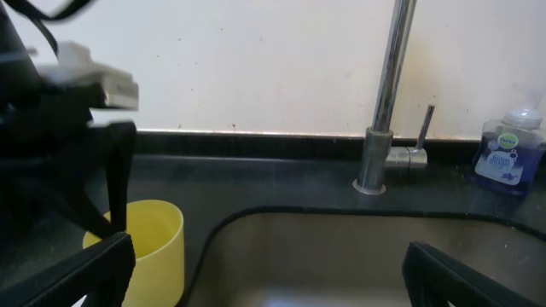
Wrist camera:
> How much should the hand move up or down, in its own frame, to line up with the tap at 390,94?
Down by 2.6 cm.
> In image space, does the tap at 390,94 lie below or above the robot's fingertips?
Above.
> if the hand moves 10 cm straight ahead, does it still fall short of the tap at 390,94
Yes.
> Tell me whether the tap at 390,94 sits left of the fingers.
No.
